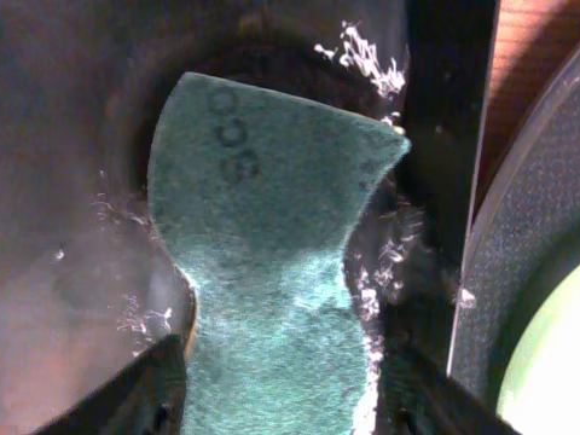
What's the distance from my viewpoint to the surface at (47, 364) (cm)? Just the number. 13.3
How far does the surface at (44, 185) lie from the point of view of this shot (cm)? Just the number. 12.2
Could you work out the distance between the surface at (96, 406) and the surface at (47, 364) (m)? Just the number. 0.092
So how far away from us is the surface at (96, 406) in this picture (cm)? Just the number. 6.0
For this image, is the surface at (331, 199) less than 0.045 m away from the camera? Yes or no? no
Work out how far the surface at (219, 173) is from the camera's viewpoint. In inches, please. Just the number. 4.0
